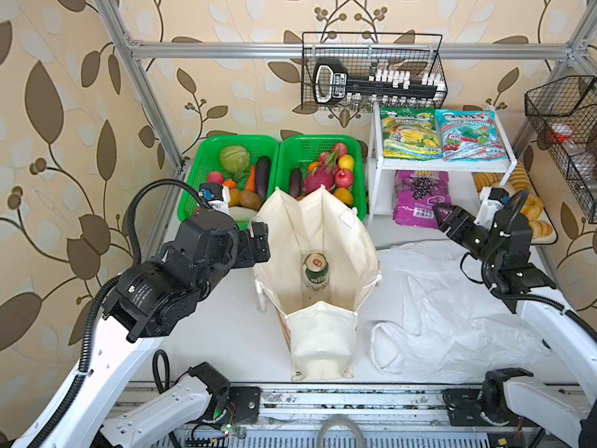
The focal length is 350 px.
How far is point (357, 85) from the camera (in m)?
0.854
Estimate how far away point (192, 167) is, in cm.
109.3
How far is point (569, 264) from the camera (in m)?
0.976
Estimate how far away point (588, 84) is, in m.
0.842
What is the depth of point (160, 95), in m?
1.063
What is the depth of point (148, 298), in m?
0.398
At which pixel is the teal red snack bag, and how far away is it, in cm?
(465, 135), 77.8 cm
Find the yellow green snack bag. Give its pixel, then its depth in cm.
(408, 132), 78.1 cm
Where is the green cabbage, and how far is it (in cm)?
(235, 158), 112.9 cm
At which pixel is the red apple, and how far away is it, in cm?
(344, 178), 107.8 cm
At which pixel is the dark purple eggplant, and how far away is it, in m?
(264, 165), 1.164 m
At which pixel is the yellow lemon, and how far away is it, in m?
(346, 161), 1.125 m
